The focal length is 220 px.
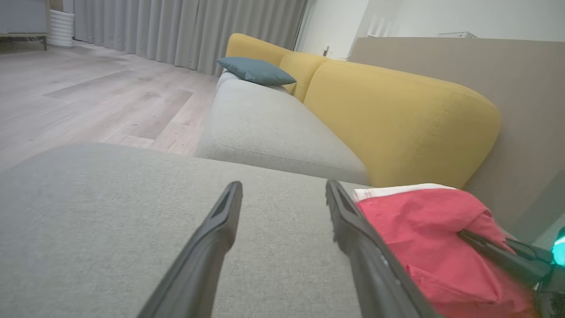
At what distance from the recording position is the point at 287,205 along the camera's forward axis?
1.121 feet

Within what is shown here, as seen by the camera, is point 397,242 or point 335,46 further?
point 335,46

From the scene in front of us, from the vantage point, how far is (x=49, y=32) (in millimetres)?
2026

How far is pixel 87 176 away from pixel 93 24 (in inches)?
155.35

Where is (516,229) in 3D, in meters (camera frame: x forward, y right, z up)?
(0.604, 0.694, -0.182)

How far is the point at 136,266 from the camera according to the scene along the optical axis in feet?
0.64

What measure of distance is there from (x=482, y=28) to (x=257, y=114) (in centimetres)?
124.1

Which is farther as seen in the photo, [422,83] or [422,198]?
[422,83]

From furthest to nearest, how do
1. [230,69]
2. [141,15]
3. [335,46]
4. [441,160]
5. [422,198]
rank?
[141,15] > [335,46] > [230,69] > [441,160] > [422,198]

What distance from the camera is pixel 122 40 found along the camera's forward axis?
9.641 feet

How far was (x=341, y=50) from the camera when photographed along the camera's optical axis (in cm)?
185.4

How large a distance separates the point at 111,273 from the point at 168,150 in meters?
1.01

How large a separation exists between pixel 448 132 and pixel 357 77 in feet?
1.79

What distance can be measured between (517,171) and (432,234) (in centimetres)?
66.2

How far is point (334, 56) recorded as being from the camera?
1.97m

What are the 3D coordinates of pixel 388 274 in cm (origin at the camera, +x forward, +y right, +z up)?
(6.2, 3.1, -3.1)

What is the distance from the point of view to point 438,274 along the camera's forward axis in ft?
0.75

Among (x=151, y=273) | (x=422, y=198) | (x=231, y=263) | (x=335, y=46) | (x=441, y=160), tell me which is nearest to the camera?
(x=151, y=273)

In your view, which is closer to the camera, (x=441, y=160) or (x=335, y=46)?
(x=441, y=160)

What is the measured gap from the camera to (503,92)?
69.3 cm

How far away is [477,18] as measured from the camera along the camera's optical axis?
41.85 inches

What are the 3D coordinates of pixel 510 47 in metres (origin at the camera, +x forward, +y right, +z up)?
(0.689, 0.783, 0.416)

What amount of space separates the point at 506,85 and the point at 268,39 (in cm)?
327.7
